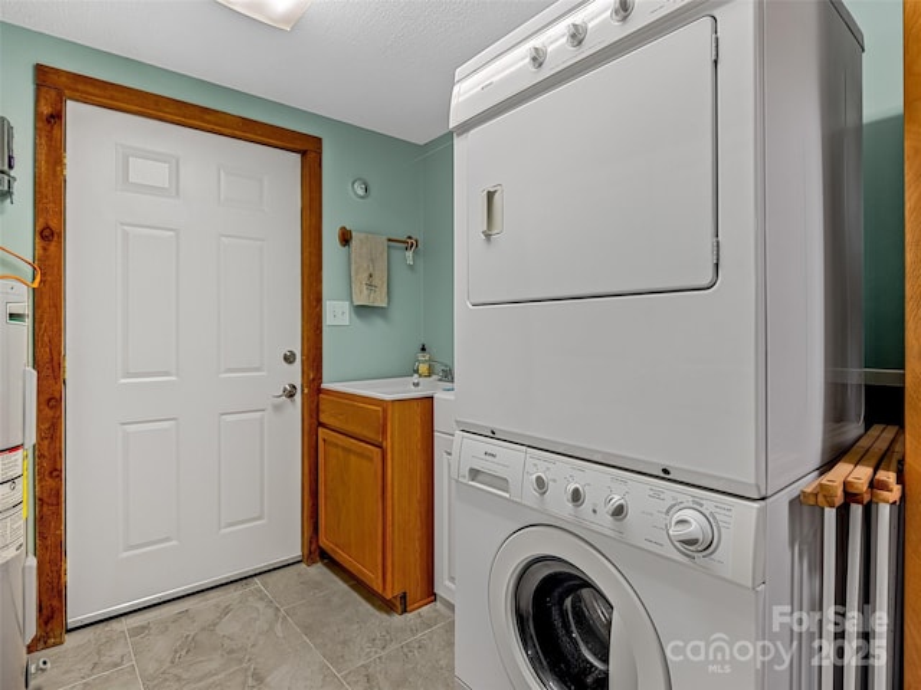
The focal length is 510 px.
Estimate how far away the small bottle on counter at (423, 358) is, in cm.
278.1
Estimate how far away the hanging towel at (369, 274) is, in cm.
264.5
